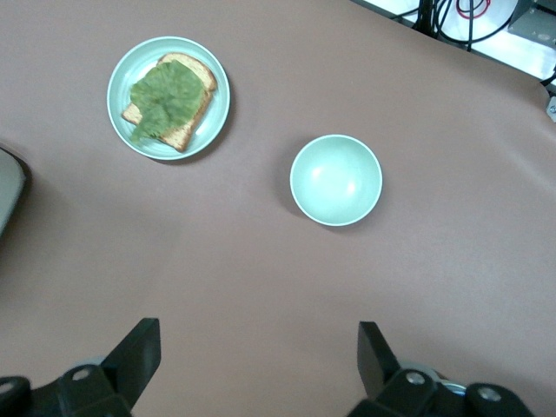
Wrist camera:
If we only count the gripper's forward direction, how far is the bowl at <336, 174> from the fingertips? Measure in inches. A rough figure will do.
approximately 15 in
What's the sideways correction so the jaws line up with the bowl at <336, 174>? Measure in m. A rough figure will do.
0.10 m right
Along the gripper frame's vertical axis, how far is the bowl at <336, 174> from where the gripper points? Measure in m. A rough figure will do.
0.09 m up
